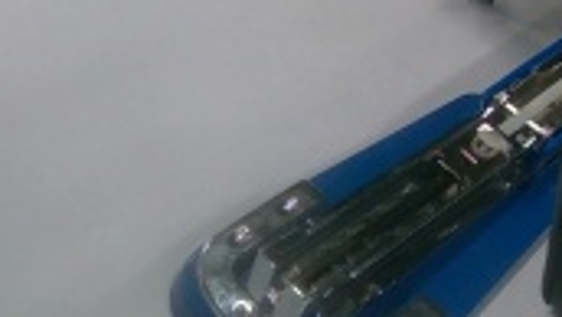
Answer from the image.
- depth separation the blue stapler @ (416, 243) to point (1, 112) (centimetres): 3
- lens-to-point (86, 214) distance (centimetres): 20
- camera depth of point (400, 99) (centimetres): 26
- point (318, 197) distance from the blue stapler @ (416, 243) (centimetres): 3
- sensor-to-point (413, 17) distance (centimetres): 29
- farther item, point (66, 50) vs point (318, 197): point (66, 50)
